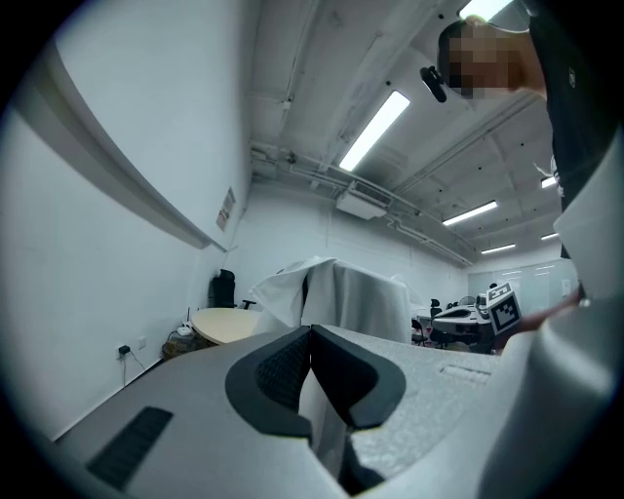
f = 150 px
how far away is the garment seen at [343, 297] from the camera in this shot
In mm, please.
About 217 mm.
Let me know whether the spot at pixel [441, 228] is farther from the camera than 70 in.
Yes.
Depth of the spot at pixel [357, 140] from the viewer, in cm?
About 148.0 cm.
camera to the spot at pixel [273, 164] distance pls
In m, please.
About 2.342 m.
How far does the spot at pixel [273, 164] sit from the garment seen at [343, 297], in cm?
About 276.6 cm.
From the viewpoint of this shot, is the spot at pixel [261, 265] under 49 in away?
No.
